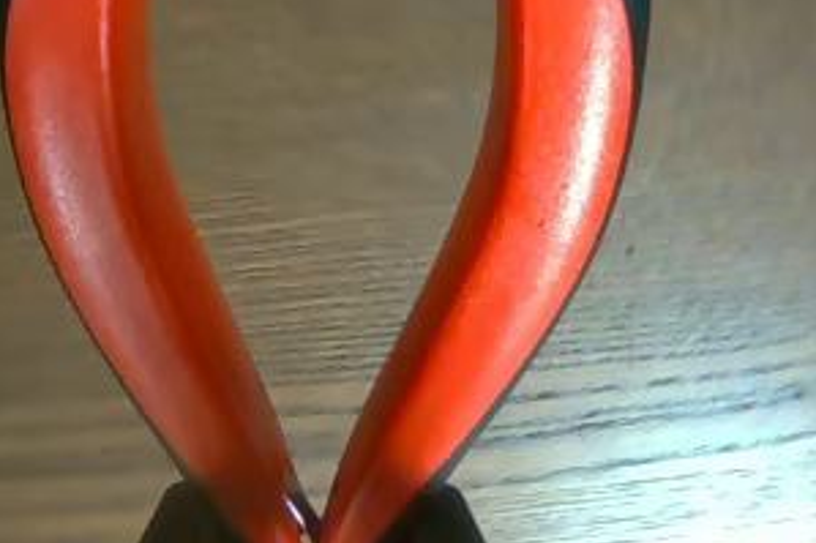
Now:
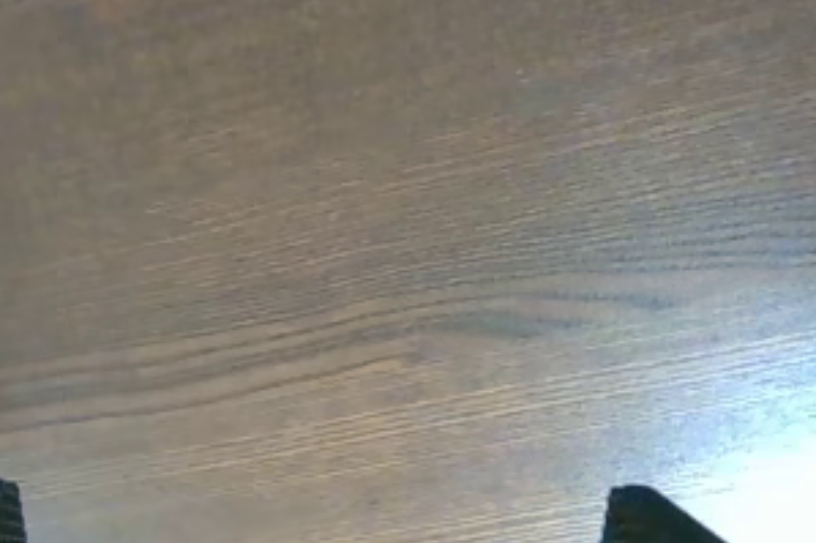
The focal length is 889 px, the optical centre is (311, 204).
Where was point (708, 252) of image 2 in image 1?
out of view
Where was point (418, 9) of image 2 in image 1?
out of view
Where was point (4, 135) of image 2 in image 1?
out of view
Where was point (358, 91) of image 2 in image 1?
out of view
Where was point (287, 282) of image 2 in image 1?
[700, 294]
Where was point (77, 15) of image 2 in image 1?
out of view
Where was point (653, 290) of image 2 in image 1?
out of view
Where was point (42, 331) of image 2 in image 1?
[254, 337]
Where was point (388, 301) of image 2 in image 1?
out of view
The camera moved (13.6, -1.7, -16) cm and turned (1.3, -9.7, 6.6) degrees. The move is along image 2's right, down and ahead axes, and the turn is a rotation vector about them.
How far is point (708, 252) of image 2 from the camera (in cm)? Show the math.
Match in image 1: out of view, so can't triangulate
Depth by eye ~ 32.7 cm
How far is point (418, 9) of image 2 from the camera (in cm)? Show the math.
Match in image 1: out of view, so can't triangulate
Depth by eye ~ 33.1 cm
